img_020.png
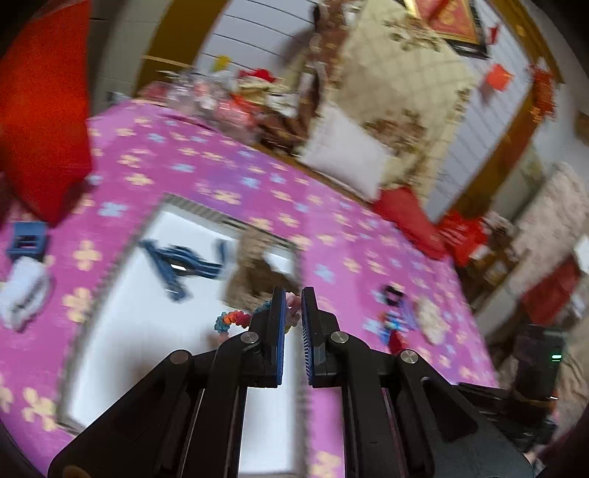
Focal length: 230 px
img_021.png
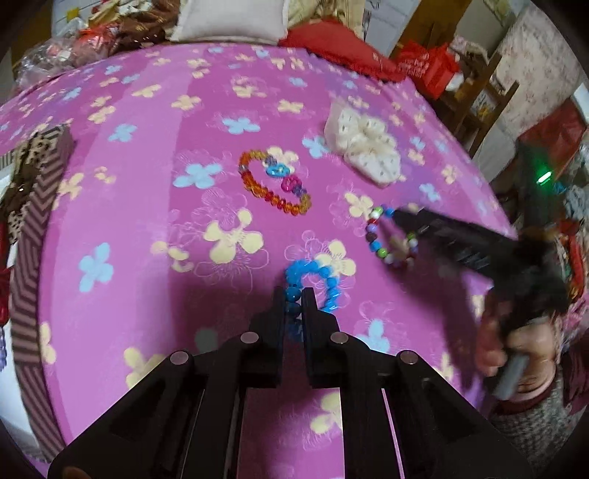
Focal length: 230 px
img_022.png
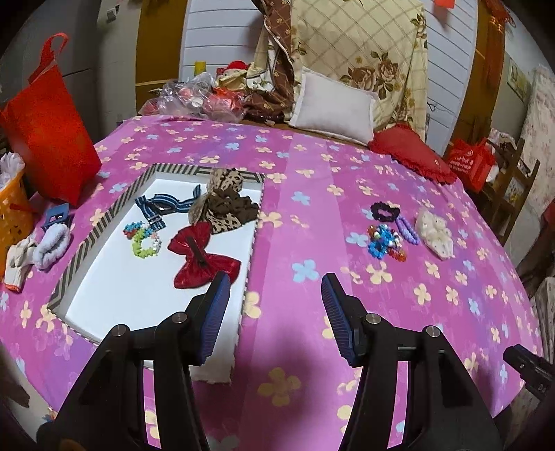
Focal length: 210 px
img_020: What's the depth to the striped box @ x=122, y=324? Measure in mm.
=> 173
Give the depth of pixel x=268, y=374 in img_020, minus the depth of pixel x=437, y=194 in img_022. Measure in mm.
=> -504
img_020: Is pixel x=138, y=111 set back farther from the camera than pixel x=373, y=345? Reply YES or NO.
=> YES
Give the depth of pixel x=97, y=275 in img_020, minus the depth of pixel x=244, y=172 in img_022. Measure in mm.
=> -182
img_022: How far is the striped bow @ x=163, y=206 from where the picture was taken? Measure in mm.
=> 304
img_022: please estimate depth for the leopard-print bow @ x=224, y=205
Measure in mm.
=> 310
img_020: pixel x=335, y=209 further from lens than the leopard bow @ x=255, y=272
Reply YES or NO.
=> YES
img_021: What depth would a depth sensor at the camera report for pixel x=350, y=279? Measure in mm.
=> 182
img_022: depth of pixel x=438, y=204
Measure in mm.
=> 516
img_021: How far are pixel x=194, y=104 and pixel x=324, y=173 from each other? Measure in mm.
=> 194
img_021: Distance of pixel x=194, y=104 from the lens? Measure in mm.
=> 238
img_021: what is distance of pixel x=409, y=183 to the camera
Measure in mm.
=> 279
